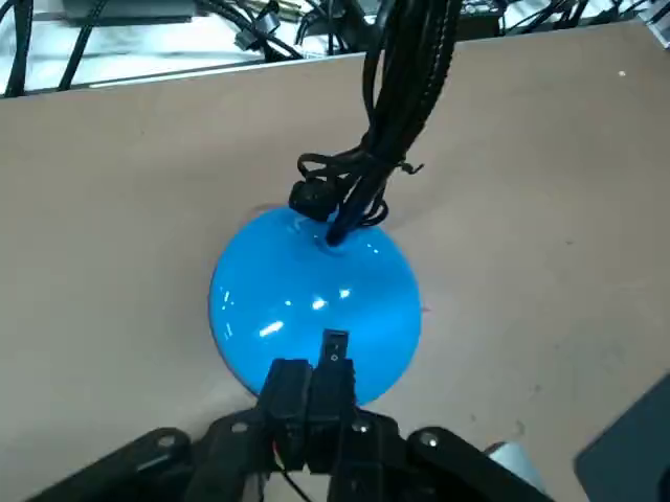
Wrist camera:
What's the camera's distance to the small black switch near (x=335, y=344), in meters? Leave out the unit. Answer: 0.223
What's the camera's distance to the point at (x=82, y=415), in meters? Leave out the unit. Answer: 0.206
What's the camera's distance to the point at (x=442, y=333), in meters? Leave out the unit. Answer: 0.288
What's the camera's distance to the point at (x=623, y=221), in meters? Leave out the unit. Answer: 0.398
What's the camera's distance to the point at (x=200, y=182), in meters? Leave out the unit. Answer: 0.277
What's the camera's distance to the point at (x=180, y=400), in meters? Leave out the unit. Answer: 0.223
